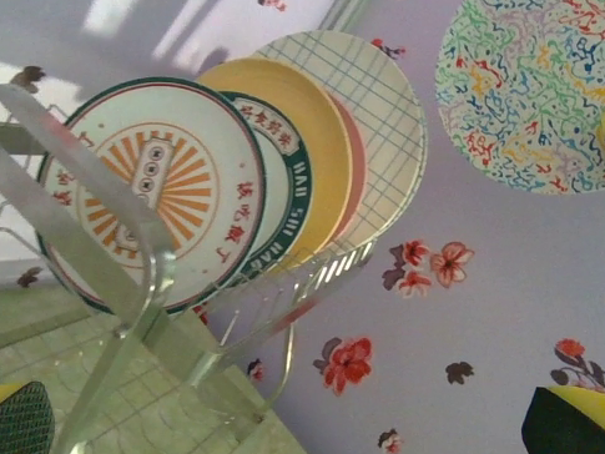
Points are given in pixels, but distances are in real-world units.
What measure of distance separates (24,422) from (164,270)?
18.6 centimetres

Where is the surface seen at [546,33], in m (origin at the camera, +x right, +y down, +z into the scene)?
(0.234, -0.186, 0.475)

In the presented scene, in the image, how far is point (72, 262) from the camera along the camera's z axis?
32.0cm

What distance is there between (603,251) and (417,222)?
24.5 centimetres

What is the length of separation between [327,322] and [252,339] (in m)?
0.513

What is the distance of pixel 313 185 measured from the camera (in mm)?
411

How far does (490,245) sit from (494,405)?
23.0 cm

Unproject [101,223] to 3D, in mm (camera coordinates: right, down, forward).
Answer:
(-152, -2, 365)

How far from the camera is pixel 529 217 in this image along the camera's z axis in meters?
0.684

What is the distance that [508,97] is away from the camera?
0.497 meters

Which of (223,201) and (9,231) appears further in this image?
(9,231)

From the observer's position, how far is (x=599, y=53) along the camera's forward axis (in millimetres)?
450

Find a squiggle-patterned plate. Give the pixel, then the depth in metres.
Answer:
(542, 57), 0.478 metres

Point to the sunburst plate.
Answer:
[145, 195]

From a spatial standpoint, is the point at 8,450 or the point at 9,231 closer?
the point at 8,450

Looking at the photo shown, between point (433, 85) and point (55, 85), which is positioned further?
point (433, 85)

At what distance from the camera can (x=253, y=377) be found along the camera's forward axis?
3.019 ft

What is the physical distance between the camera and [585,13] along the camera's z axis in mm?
456

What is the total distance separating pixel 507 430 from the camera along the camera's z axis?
70.0 cm
